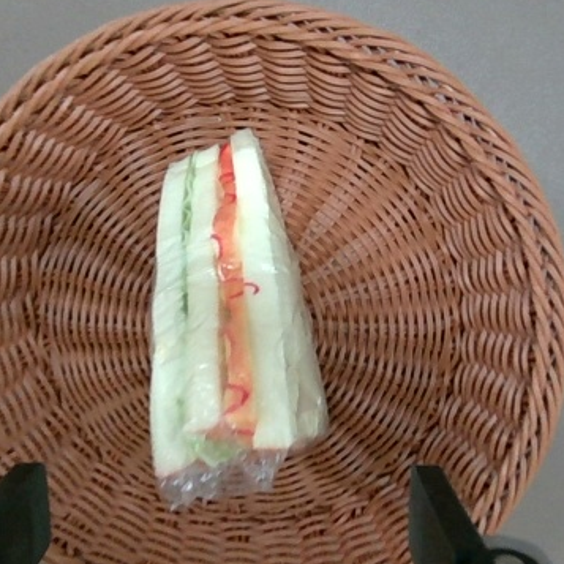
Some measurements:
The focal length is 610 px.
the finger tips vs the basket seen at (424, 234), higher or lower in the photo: Lower
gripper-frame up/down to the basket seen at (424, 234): Up by 5cm
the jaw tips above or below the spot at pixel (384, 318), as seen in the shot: Below
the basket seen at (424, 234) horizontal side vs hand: Right
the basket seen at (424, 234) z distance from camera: 30cm
